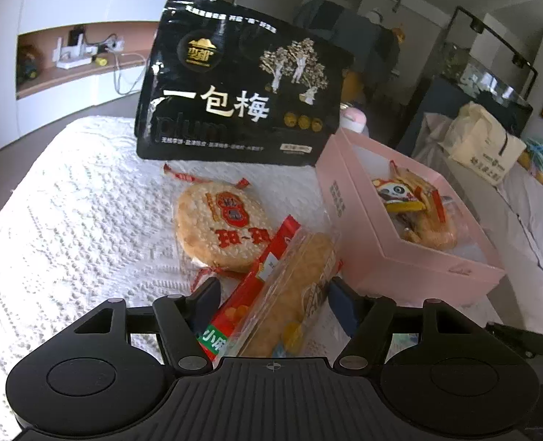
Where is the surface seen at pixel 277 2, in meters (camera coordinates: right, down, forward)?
(0.067, -2.660, 2.549)

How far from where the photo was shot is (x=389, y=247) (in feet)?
0.58

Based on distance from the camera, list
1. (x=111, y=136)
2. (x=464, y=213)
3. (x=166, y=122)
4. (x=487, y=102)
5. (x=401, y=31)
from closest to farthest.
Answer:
(x=166, y=122) < (x=111, y=136) < (x=464, y=213) < (x=487, y=102) < (x=401, y=31)

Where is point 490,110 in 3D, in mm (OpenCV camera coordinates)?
(1395, -698, 1216)

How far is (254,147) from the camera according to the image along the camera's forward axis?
0.29 metres

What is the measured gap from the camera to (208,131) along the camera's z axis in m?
0.26

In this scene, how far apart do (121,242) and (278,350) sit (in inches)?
5.26

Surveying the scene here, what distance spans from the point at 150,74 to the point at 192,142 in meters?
0.08

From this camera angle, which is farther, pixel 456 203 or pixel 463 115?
pixel 463 115

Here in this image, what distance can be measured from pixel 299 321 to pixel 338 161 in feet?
0.68

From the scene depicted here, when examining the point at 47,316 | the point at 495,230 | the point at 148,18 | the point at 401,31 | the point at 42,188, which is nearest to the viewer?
the point at 47,316

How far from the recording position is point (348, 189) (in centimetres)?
25.2

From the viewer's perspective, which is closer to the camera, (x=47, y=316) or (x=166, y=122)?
(x=47, y=316)

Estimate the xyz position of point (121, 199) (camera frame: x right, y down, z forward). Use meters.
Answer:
(-0.125, -0.017, 0.203)

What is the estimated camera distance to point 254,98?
0.871ft

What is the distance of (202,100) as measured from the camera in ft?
0.79

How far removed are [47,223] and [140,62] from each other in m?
1.93

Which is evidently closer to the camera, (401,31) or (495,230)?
(495,230)

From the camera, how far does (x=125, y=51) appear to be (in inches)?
60.64

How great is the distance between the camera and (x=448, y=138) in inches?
55.68

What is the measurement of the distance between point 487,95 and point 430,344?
6.471 feet

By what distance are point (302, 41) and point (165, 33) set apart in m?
0.15

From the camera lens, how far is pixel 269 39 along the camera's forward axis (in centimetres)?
23.7
